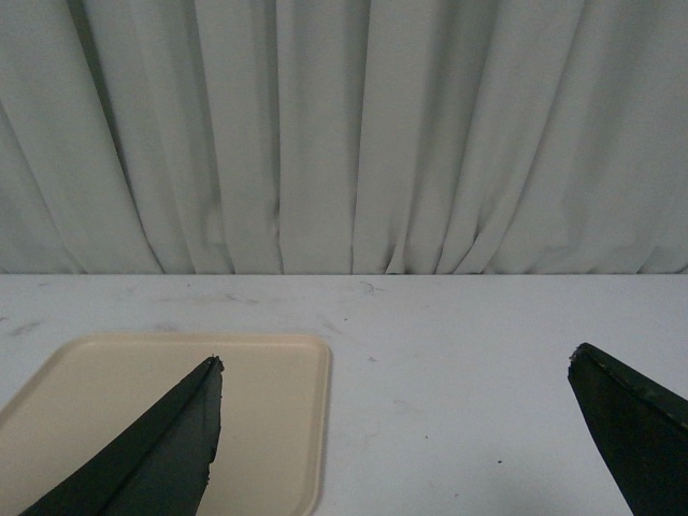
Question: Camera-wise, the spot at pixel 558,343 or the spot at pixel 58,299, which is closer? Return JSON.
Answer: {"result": "spot at pixel 558,343"}

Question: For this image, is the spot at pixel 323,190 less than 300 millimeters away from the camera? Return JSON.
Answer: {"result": false}

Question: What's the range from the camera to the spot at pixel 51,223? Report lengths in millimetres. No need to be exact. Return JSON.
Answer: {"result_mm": 586}

